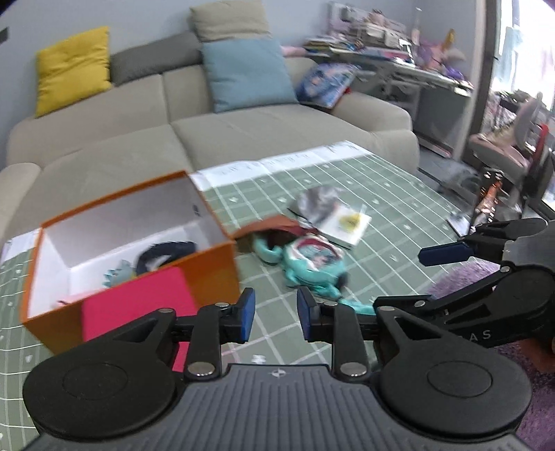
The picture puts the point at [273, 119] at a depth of 947 millimeters.
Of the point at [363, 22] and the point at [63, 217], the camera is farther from the point at [363, 22].
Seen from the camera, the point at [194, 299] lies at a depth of 291 millimeters.
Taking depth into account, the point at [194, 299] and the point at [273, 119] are 840 millimeters apart.
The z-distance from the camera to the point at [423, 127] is 1948 millimeters.
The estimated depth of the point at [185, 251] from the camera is 353 millimeters.
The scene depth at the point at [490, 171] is 350 millimeters.
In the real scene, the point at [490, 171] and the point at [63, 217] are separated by 748 millimeters, point to point.
